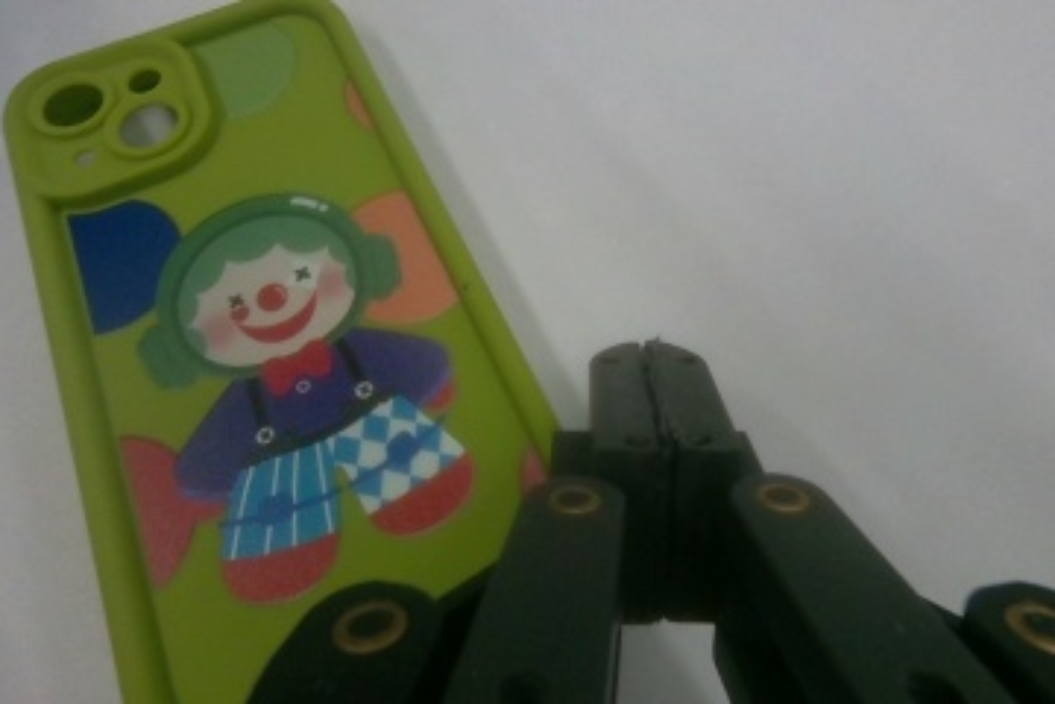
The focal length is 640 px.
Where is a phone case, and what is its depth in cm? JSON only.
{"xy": [312, 423], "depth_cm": 11.0}
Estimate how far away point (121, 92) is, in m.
0.140
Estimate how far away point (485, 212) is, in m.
0.141
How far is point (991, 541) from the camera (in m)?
0.115
